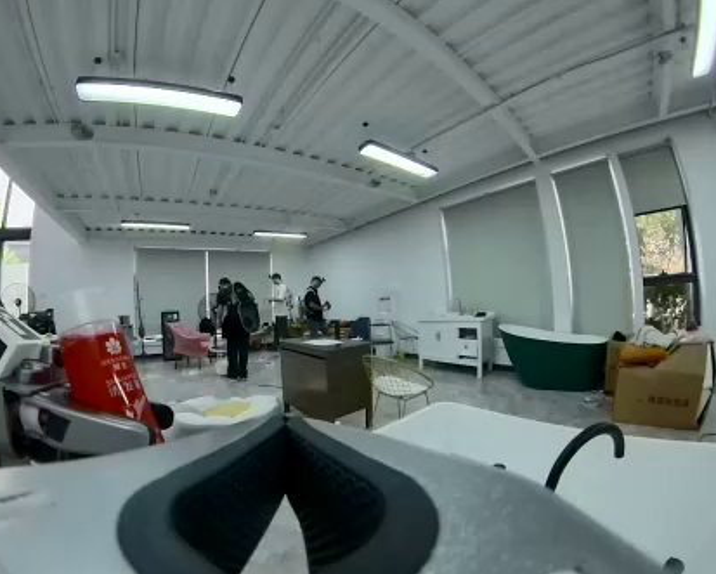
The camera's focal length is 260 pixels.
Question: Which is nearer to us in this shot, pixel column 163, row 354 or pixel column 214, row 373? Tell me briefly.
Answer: Pixel column 214, row 373, I think.

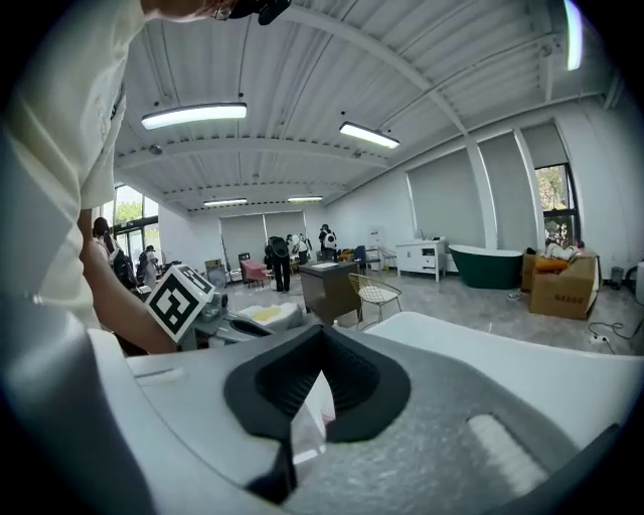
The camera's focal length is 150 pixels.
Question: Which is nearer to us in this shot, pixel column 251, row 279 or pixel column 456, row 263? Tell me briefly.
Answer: Pixel column 456, row 263, I think.

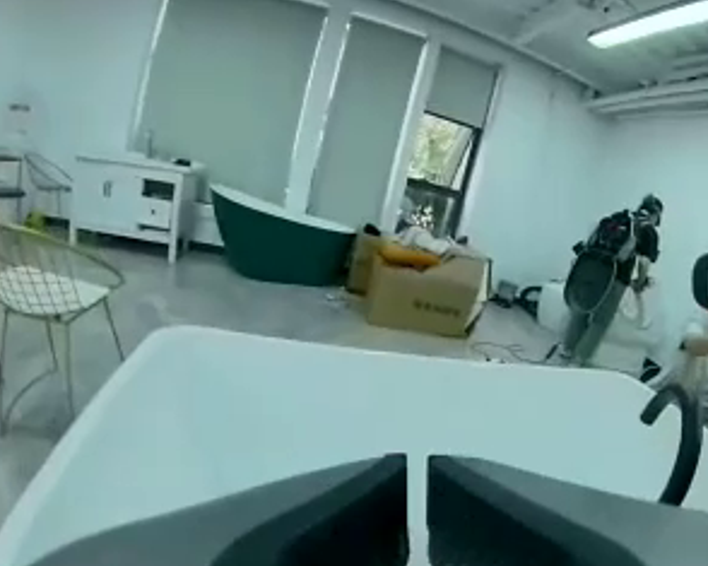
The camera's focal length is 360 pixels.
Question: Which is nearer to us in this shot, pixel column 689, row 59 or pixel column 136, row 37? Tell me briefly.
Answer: Pixel column 689, row 59, I think.

